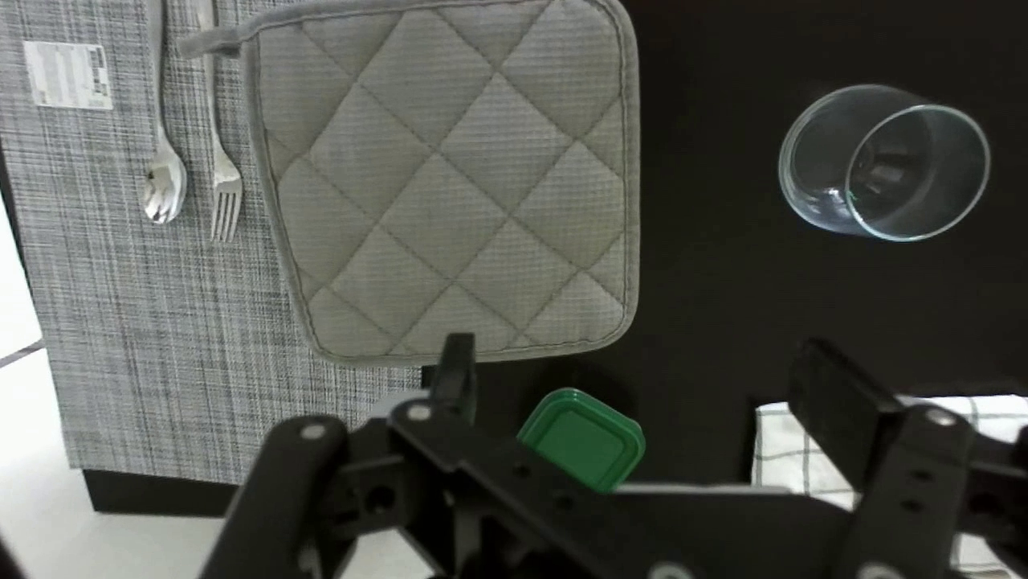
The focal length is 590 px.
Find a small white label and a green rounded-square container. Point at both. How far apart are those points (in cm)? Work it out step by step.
Small white label: pixel (69, 74), depth ≈ 43.7 cm
Green rounded-square container: pixel (581, 438), depth ≈ 46.1 cm
Gap in the image plane ≈ 47.1 cm
Depth gap = 46.1 − 43.7 = 2.4 cm
Total distance = √(gap in the image plane² + depth gap²) = √(47.1² + 2.4²) = 47.2 cm
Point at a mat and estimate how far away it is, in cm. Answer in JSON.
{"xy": [450, 186], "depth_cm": 32.2}
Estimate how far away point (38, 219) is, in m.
0.478
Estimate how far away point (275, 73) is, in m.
0.305
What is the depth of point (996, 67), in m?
0.375
